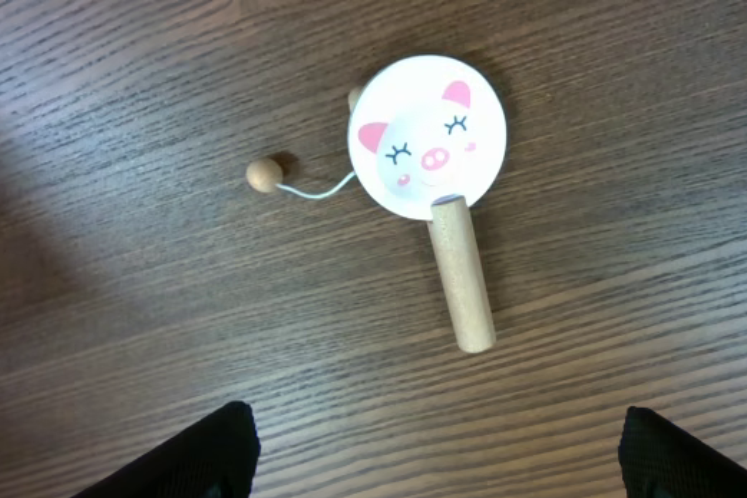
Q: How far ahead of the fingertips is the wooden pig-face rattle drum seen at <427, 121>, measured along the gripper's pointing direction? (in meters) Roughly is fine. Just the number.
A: 0.07
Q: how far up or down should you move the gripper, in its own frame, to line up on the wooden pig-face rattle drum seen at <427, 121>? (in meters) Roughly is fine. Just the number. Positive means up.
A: 0.05
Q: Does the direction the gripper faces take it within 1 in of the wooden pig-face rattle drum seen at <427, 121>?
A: No.
